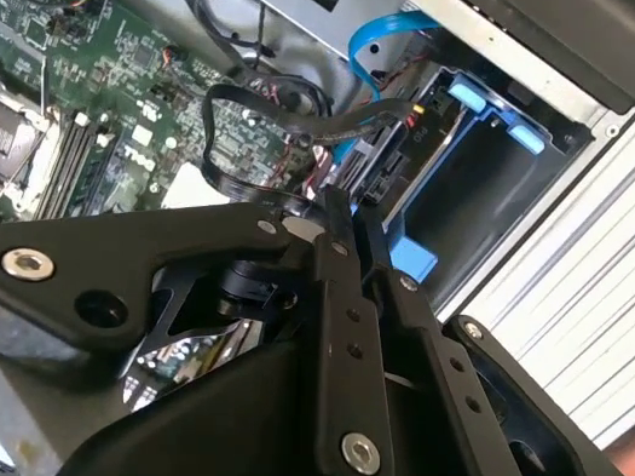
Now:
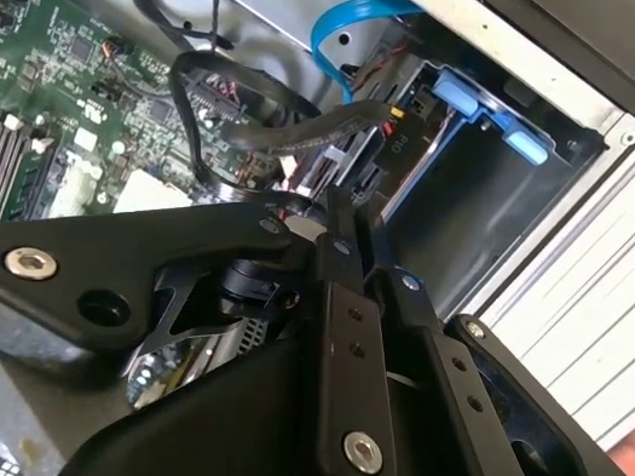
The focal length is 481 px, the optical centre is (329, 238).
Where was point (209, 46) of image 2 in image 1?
[254, 54]
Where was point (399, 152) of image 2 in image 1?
[420, 141]
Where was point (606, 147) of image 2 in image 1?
[593, 138]
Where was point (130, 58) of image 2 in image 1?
[184, 64]
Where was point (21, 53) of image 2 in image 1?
[91, 60]
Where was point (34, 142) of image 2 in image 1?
[99, 136]
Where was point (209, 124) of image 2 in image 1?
[252, 122]
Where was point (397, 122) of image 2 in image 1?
[418, 117]
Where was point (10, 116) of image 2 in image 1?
[80, 114]
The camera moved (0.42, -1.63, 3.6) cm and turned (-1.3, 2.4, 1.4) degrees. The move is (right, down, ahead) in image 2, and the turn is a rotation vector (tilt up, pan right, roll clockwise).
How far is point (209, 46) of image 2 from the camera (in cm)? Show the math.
Match in image 1: (254, 54)
Lens distortion: small
With the camera's turn undone = (254, 54) rotated by (1.3, -2.4, -1.4) degrees = (228, 42)
Disparity in x = 228 - 209 = 19 px
Pixels from centre = 228 - 329 = -101 px
Depth = (focal length × move right - pixels from centre × move ahead) / disparity = (481 × 0.42 - (-101) × 3.6) / 19 = (202.02 - (-363.6)) / 19 = 565.62 / 19 = 29.8 cm
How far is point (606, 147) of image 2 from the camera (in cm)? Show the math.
Match in image 1: (593, 138)
Lens distortion: small
With the camera's turn undone = (593, 138) rotated by (1.3, -2.4, -1.4) degrees = (566, 123)
Disparity in x = 566 - 606 = -40 px
Pixels from centre = 566 - 329 = 237 px
Depth = (focal length × move right - pixels from centre × move ahead) / disparity = (481 × 0.42 - 237 × 3.6) / (-40) = (202.02 - 853.2) / (-40) = -651.18 / (-40) = 16.3 cm
